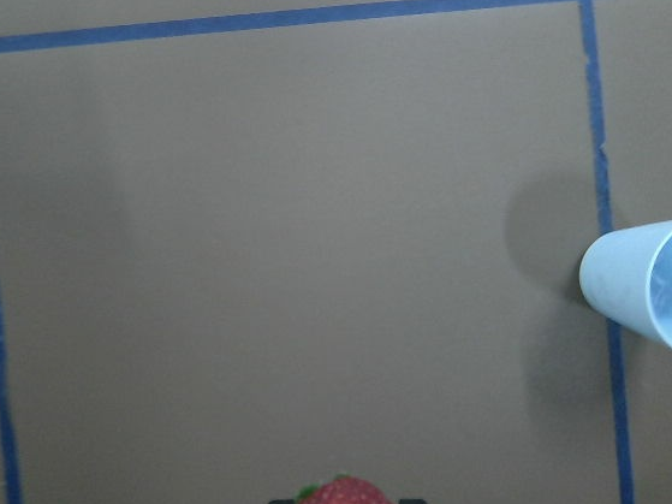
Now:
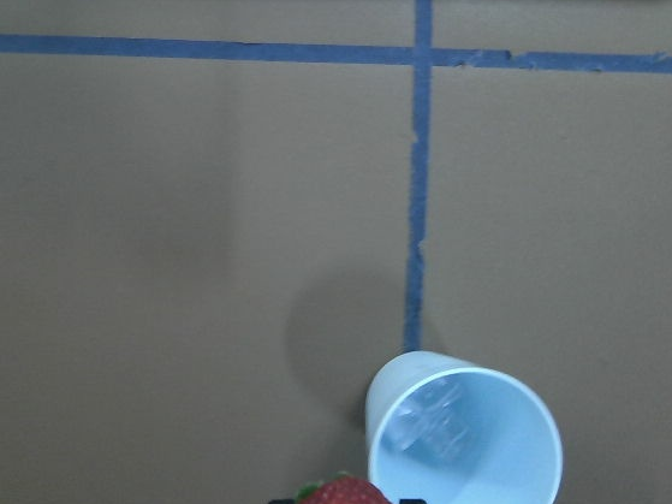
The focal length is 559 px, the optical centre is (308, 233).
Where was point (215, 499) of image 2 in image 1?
[468, 375]
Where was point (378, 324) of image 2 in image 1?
[577, 215]
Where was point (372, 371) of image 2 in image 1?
[578, 254]
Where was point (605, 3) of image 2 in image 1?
out of view
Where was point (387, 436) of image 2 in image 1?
[601, 301]
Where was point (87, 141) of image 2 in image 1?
[323, 96]
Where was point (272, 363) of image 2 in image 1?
[498, 259]
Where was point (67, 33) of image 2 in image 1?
[294, 7]
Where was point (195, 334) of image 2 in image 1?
[433, 244]
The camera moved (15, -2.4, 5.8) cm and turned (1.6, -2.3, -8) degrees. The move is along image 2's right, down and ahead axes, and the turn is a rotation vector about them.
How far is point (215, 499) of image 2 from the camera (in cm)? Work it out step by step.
Match in image 1: (468, 375)
Lens distortion: small
Without the rotation = (468, 375) rotated by (-1.6, 2.3, 8) degrees = (471, 416)
Parallax in x = 471 − 215 = 256 px
Pixels from centre = 471 − 308 = 163 px
Depth = (focal length × move right − pixels from centre × move ahead) / parallax = (559 × 15 − 163 × 5.8) / 256 = (8385 − 945.4) / 256 = 7439.6 / 256 = 29.1 cm
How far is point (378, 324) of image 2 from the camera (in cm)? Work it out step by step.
Match in image 1: (577, 215)
Lens distortion: small
Without the rotation = (577, 215) rotated by (-1.6, 2.3, 8) degrees = (604, 270)
Parallax in x = 604 − 378 = 226 px
Pixels from centre = 604 − 308 = 296 px
Depth = (focal length × move right − pixels from centre × move ahead) / parallax = (559 × 15 − 296 × 5.8) / 226 = (8385 − 1716.8) / 226 = 6668.2 / 226 = 29.5 cm
